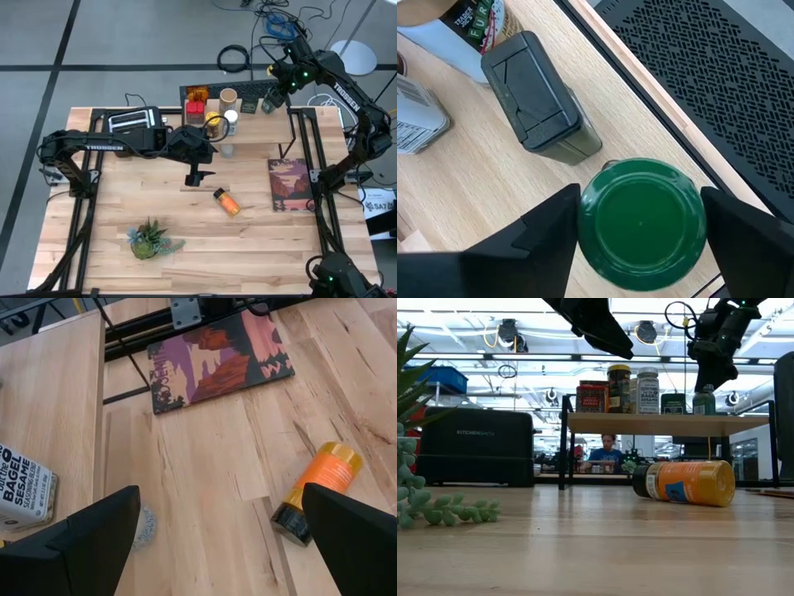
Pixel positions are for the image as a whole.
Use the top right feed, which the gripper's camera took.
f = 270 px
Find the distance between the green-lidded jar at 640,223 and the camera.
8.8 cm or so.
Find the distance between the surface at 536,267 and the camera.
6.1 cm or so.
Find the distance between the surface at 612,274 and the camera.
8.9 cm or so.
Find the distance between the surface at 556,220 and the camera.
7.4 cm or so.
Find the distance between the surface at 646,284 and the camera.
8.7 cm or so.
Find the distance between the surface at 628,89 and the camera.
20.6 cm or so.
